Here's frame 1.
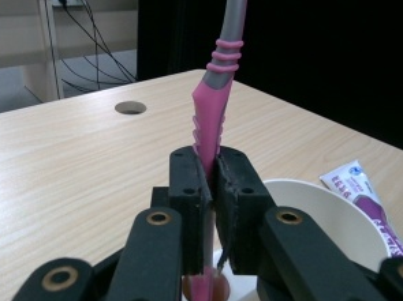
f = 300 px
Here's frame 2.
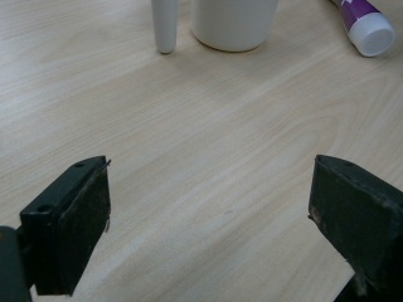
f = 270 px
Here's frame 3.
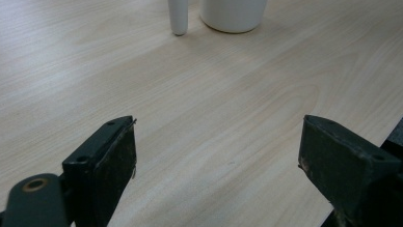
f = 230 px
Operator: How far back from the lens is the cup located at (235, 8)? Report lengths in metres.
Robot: 0.22
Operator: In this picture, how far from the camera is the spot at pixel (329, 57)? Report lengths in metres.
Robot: 0.22
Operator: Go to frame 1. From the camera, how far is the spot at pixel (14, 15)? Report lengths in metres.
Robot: 1.24
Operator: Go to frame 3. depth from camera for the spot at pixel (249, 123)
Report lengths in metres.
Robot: 0.17
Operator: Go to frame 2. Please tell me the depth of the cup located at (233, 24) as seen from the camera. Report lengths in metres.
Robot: 0.22
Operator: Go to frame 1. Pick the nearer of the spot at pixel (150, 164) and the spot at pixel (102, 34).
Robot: spot at pixel (150, 164)
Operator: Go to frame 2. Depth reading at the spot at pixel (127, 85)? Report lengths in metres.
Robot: 0.20
